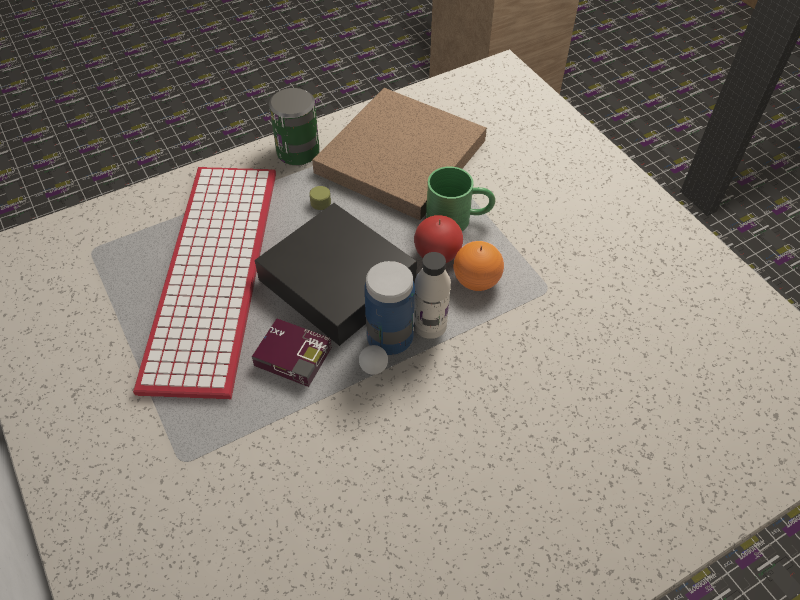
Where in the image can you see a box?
(398, 150)

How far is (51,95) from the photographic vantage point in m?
2.892

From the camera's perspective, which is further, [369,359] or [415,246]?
[415,246]

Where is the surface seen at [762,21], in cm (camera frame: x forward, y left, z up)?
(205.3, -95.9, 73.7)

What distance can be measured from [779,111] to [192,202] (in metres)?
2.429

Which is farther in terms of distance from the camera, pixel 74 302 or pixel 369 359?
pixel 74 302

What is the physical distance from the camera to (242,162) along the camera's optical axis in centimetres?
132.2

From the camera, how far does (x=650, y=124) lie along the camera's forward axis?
281.0cm

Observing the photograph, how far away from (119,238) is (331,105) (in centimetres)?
177.5

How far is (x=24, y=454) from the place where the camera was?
990 mm

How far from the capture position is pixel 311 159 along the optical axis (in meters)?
1.314

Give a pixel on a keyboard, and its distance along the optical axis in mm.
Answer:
(208, 287), 1134 mm

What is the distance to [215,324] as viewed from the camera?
3.588ft

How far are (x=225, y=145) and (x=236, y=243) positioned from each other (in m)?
1.650

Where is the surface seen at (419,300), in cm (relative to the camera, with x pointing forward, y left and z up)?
(104.3, -2.6, -0.1)

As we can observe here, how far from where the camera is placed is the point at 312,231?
116.0 cm

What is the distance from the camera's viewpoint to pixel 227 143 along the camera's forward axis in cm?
273.6

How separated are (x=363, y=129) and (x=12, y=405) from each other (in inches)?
27.24

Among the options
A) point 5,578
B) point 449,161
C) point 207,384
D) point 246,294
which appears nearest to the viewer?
point 5,578
